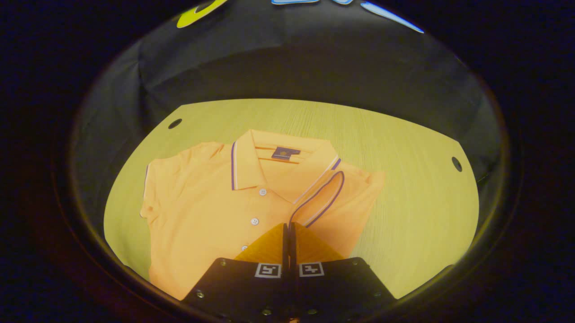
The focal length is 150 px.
Tell me the distance between the point at (202, 139) and the point at (187, 82). (Unit: inches) Format: JSON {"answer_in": 14.2}
what depth is the point at (197, 105) at
(Unit: inches) Format: JSON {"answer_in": 17.0}
What distance separates the point at (202, 139) from the camera (inches)? Format: JSON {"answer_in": 11.0}
What distance separates the point at (173, 186) from the camera (inches)? Format: JSON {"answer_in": 7.7}
Compare the point at (280, 236) with the point at (187, 82): which one is closer to the camera? Format: JSON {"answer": "point at (280, 236)"}
